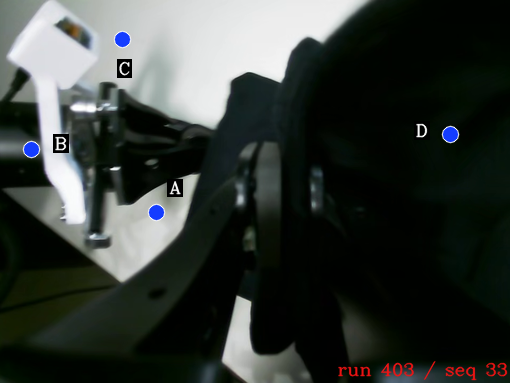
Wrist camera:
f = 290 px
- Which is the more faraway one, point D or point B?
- point B
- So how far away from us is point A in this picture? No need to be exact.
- 13 inches
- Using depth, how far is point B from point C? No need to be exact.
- 8 inches
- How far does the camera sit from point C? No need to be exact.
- 15 inches
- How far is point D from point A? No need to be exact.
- 12 inches
